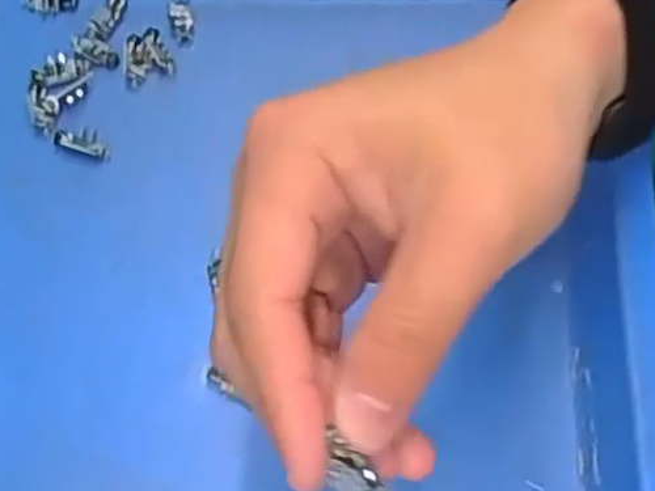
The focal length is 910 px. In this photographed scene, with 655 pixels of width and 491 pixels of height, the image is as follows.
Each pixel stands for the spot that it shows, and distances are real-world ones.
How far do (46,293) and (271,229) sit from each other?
0.181 m

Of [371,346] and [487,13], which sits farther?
[487,13]

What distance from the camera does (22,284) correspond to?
14.40 inches

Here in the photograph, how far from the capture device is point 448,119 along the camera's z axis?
0.727ft

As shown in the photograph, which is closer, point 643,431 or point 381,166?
point 381,166

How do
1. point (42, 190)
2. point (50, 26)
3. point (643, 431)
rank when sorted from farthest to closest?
point (50, 26) > point (42, 190) > point (643, 431)

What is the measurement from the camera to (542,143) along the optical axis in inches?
8.83

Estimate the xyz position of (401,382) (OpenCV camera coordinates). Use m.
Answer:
(0.017, 0.033, 0.213)

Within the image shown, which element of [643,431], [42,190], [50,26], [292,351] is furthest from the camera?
[50,26]

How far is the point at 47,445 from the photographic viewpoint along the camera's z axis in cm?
34.1

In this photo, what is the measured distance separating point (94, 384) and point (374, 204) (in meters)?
0.171

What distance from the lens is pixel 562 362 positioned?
0.353 meters

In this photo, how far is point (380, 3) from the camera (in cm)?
44.2

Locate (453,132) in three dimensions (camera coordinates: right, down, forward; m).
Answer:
(0.030, -0.026, 0.217)

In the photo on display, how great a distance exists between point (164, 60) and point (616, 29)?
0.228 metres

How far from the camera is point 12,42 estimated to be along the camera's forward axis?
439mm

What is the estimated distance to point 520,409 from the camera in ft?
1.142

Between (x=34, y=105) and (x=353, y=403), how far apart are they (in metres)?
0.263

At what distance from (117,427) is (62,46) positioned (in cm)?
19.3

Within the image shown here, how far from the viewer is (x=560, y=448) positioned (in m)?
0.341

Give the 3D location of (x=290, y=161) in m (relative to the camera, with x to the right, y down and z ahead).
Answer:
(-0.009, -0.020, 0.217)

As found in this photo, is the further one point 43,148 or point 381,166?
point 43,148
